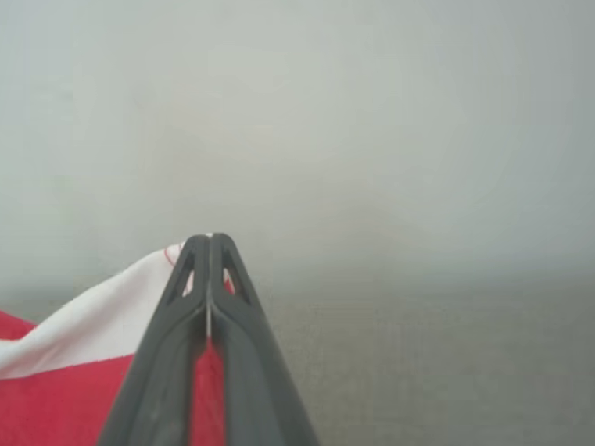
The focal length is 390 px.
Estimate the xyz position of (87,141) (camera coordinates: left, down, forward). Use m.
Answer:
(0.272, -0.108, 0.461)

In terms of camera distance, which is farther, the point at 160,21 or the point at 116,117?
the point at 116,117

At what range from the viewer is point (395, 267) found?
1.783ft

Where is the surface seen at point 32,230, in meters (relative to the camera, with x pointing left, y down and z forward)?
(0.429, 0.010, 0.553)

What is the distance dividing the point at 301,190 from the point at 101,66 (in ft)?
0.91

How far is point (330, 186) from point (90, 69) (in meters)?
0.31

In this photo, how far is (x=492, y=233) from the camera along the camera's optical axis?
501 mm

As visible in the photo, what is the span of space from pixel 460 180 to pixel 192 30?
0.33 meters

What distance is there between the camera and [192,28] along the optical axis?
1.250 ft

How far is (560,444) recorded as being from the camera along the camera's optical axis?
280 millimetres

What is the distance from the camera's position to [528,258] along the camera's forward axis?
51.8 cm

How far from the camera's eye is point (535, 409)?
0.30 m

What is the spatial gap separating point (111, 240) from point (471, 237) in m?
0.50

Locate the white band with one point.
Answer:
(90, 331)

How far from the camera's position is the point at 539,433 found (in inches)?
11.26

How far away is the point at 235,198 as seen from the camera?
496mm

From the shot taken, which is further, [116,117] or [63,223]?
[63,223]

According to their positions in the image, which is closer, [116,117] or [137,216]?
[116,117]
